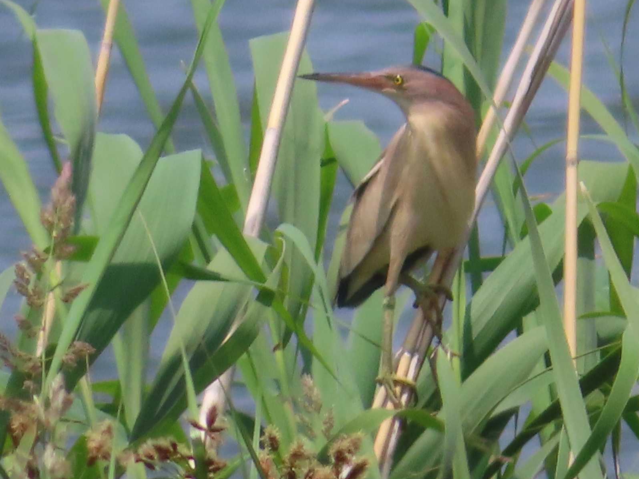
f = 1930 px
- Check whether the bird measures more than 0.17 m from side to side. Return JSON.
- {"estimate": false}
